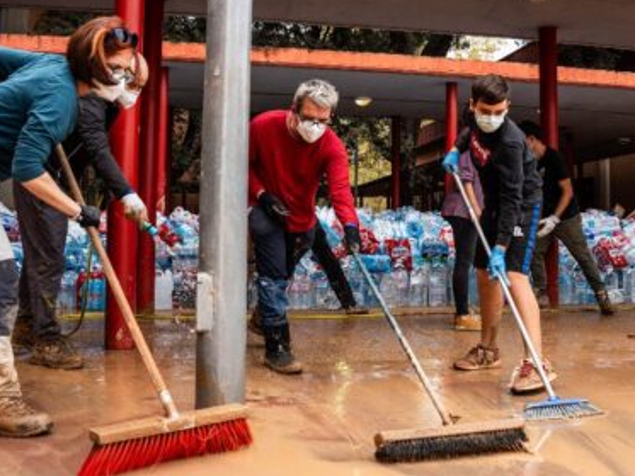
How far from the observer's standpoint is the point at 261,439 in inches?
118

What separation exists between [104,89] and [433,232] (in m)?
5.38

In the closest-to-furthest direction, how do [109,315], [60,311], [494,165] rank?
[494,165]
[109,315]
[60,311]

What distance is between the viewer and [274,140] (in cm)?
439

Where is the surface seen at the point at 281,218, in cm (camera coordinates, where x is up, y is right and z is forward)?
(12, -21, 441)

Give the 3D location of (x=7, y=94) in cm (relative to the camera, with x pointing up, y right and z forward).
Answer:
(60, -128, 311)

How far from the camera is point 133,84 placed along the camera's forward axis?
134 inches

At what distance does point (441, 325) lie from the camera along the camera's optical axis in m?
6.57

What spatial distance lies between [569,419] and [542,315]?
169 inches

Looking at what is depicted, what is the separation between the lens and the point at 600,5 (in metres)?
7.50

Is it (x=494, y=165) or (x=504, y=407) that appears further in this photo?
(x=494, y=165)

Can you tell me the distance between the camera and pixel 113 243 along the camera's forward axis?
5.09 m

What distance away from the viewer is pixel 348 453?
283cm

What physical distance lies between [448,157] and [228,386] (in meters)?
2.14

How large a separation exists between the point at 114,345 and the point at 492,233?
2671 mm

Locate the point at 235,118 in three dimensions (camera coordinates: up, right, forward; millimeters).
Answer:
(513, -346, 3118)

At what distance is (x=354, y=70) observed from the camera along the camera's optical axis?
35.3 feet

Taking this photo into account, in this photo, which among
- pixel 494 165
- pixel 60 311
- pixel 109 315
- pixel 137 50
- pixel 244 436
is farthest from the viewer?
pixel 60 311

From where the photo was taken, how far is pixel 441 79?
11.3m

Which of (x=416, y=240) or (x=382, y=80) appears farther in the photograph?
(x=382, y=80)

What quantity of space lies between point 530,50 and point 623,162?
16.3 ft

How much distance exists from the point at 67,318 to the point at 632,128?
12.8 m
